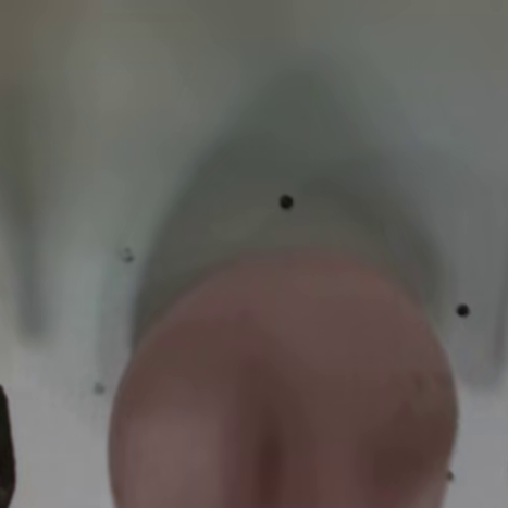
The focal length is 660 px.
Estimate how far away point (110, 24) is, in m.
0.123
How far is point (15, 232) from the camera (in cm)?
13.6
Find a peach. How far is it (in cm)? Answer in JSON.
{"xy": [285, 393], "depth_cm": 11.5}
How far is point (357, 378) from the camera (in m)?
0.117
